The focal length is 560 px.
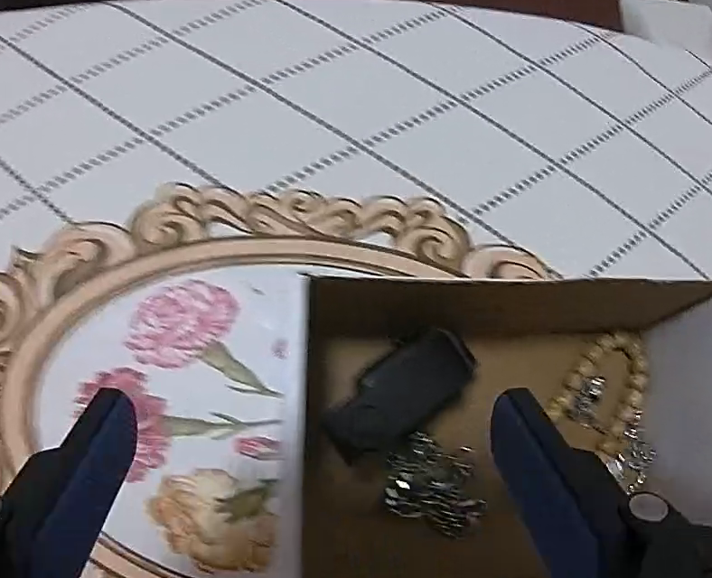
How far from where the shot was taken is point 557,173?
272mm

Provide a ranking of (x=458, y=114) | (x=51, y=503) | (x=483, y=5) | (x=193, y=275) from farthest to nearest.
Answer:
(x=483, y=5) → (x=458, y=114) → (x=193, y=275) → (x=51, y=503)

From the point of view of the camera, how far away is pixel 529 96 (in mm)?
285

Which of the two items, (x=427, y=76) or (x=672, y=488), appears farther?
(x=427, y=76)

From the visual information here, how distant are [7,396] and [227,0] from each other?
24.1 centimetres

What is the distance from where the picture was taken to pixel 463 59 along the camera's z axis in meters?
0.286

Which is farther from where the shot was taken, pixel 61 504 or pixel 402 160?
pixel 402 160

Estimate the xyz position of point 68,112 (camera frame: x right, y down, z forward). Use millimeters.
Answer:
(-148, -90, 249)

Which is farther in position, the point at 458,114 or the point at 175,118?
the point at 458,114

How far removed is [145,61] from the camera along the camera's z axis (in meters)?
0.262

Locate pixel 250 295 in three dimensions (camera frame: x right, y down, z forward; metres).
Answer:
(-0.045, 0.003, 0.234)

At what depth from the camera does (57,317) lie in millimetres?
220

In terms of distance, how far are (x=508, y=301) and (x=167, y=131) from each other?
0.177 metres

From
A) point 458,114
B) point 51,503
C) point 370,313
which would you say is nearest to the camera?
point 51,503

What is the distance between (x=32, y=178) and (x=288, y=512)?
0.203m

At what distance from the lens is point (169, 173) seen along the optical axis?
246 mm

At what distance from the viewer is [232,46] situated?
0.889ft

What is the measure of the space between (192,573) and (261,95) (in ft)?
0.738

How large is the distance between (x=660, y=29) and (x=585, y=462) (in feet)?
2.602

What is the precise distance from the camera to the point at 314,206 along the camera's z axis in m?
0.250

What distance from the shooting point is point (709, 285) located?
188 mm

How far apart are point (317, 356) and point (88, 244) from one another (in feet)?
0.380

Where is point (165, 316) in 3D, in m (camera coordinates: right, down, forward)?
(-0.081, 0.013, 0.227)
